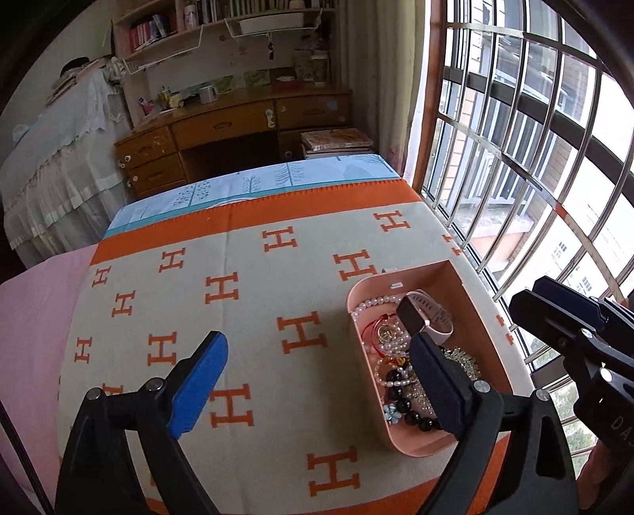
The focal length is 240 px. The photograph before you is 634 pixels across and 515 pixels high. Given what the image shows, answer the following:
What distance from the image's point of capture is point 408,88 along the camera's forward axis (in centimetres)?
50.7

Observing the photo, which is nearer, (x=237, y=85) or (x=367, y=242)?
(x=367, y=242)

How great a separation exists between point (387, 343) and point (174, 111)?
1441mm

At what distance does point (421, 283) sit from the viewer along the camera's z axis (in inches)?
10.39

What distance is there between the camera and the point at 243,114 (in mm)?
880

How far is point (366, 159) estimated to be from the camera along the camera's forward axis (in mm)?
509

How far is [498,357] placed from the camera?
170 millimetres

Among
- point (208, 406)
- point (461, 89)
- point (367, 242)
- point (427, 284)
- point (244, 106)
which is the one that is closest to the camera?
point (208, 406)

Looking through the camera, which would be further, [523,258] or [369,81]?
[369,81]

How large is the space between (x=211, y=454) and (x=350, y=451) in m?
0.133

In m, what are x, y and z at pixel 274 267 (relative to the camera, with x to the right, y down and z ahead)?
(-0.053, -0.002, 0.313)

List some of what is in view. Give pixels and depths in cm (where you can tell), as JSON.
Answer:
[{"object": "barred window", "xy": [535, 159]}, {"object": "blanket", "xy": [246, 277], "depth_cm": 30.4}, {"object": "pink tray", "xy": [453, 275], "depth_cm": 23.9}]

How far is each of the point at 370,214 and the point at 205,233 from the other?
267 mm

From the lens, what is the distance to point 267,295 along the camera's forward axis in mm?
286

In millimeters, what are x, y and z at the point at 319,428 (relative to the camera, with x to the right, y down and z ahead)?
(4, 146, 190)

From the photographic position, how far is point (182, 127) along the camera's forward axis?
854 millimetres

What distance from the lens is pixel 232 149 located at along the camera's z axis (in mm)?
1140

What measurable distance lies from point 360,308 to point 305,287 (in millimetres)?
71
